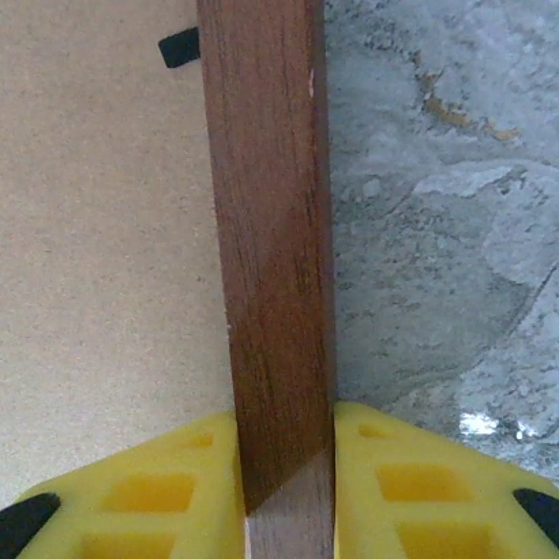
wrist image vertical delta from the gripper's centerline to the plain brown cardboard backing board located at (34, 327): Up: 1.0 centimetres.
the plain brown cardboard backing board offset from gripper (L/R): Left: 4.9 centimetres.
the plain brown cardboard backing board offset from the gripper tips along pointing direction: 1.7 centimetres.
